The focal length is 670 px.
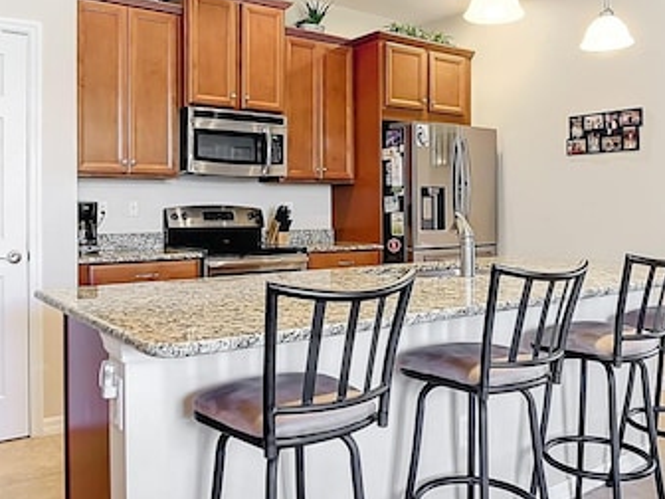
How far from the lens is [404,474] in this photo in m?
2.20

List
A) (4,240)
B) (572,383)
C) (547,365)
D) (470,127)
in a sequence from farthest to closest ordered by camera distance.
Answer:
(470,127), (4,240), (572,383), (547,365)

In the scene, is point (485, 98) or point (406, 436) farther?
point (485, 98)

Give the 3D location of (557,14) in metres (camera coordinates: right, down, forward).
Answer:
(1.63, -1.71, 4.77)

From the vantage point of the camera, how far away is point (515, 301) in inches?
84.1

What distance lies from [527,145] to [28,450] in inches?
151

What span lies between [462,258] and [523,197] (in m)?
2.57

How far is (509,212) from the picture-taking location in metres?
5.19

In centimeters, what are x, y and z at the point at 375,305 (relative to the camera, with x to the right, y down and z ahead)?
(12, 16, 193)

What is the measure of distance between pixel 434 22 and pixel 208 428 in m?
4.89

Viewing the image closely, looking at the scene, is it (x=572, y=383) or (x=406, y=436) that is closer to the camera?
(x=406, y=436)

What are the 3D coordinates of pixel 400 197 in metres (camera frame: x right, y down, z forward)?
(0.48, -0.38, 4.72)

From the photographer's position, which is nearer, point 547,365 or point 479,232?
point 547,365

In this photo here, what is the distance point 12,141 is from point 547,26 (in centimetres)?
369

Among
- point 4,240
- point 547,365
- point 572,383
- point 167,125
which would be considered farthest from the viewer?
point 167,125

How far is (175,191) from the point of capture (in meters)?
4.54

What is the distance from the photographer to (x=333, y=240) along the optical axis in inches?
210

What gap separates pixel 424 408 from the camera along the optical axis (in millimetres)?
2208

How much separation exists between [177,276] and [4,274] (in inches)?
36.0

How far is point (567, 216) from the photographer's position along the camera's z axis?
479cm

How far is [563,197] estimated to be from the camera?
481cm

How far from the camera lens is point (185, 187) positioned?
458 cm

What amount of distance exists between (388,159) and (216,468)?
3441mm
